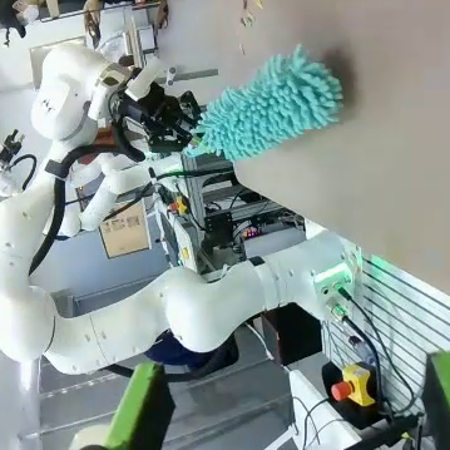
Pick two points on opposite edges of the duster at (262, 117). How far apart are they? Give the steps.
Real size ≈ 10.0 cm
Endpoints: (246, 84), (276, 147)
Size in pixels = √((276 - 246)² + (147 - 84)²) = 70 px
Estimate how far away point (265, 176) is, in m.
0.88
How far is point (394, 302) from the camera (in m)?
0.84
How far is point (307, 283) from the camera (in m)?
0.94
